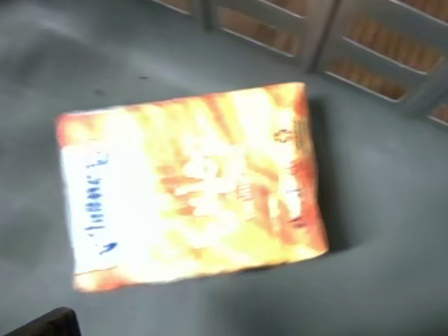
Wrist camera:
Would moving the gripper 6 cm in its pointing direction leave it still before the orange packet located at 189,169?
no

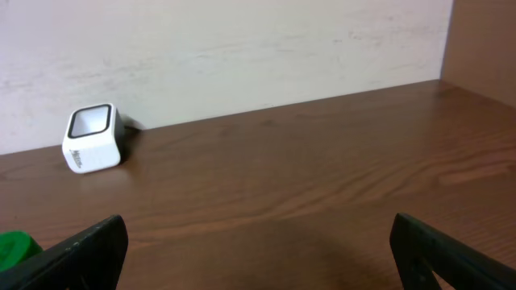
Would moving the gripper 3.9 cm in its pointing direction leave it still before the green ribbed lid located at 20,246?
yes

